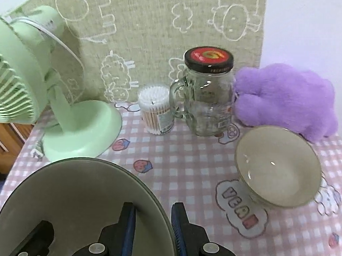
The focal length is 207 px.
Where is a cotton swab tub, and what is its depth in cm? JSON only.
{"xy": [155, 110], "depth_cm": 32.8}
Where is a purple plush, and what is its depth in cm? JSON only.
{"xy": [284, 98], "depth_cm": 28.6}
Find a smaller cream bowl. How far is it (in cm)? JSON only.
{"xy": [277, 168], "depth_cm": 26.0}
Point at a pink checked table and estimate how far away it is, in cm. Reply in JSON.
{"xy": [305, 246], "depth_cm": 21.0}
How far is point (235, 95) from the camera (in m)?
0.341
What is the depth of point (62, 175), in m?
0.132
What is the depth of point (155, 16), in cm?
29.2
